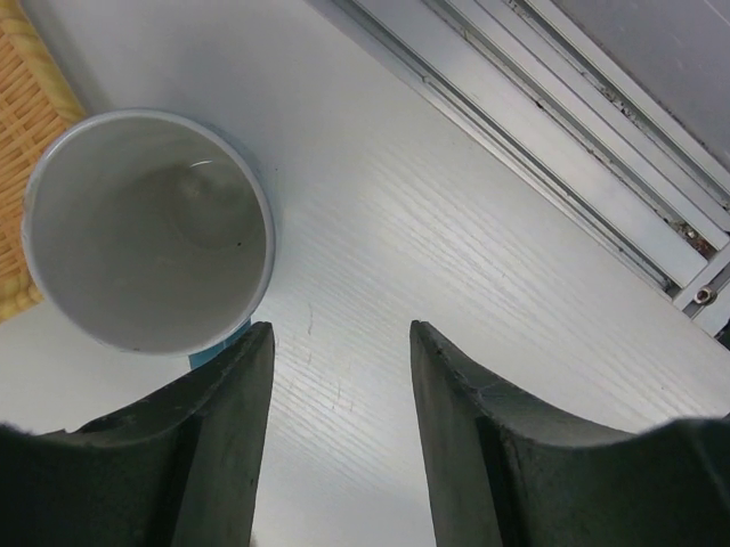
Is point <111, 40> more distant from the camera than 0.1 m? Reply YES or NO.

YES

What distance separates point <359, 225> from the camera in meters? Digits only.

0.265

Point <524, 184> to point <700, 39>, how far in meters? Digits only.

0.102

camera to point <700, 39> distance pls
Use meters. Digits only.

0.240

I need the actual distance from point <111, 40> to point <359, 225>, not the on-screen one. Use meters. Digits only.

0.152

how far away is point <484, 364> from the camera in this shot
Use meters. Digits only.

0.290

